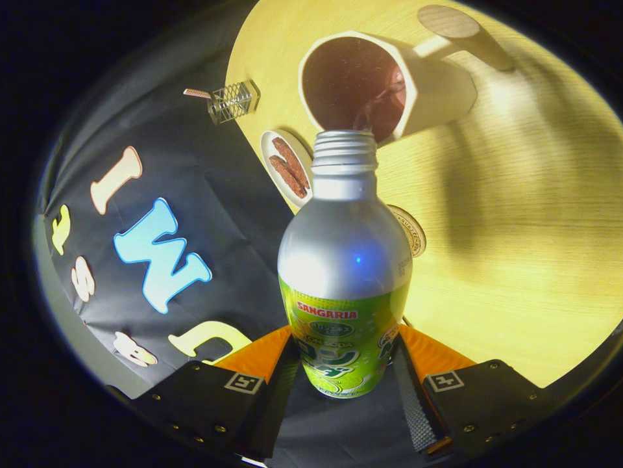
Input: Compare the bottle seen at (344, 260) with the cup seen at (378, 84): which one is closer to the camera?
Output: The bottle.
Input: Identify the one closer to the camera: the spot at (400, 165) or the spot at (185, 194).
Output: The spot at (400, 165).
Input: Which is closer to where the photo was taken from, the spot at (208, 360) or the spot at (266, 90)?
Output: The spot at (266, 90).
Input: how far between the cup seen at (378, 84) and the bottle seen at (344, 260)
Output: 6.7 in.
Input: Camera-to-spot at (304, 84) range?
Output: 4.3 in.
Input: Give me the depth of the spot at (209, 249).
Output: 24.3 in.
